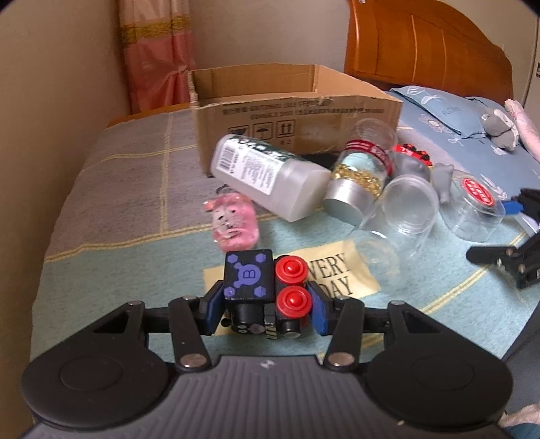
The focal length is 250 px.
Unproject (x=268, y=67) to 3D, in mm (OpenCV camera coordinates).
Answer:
(3, -297, 402)

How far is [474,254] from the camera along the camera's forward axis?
175 mm

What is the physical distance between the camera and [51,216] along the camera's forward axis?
0.868 feet

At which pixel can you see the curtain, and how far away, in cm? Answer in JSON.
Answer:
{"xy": [155, 54], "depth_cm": 56.8}

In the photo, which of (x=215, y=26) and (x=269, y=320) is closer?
(x=269, y=320)

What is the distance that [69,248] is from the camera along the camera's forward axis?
0.583ft

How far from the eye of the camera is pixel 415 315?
0.080 meters

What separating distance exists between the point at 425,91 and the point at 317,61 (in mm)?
528

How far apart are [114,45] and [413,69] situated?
4.183 feet

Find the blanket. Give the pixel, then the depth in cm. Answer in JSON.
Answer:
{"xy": [111, 270], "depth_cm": 17.0}

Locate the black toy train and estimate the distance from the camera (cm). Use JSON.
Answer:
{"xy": [265, 297], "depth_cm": 12.8}

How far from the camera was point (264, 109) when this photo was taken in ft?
0.717

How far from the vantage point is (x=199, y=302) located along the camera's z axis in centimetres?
10.9

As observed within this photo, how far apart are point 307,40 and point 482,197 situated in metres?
1.104

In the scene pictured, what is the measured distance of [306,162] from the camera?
0.182m

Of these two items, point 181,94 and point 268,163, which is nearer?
point 268,163

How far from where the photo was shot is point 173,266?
0.178 meters

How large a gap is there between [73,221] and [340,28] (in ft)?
4.213

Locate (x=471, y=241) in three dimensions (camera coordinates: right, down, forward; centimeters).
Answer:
(21.6, 1.5, 20.1)

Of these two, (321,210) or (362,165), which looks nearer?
(362,165)
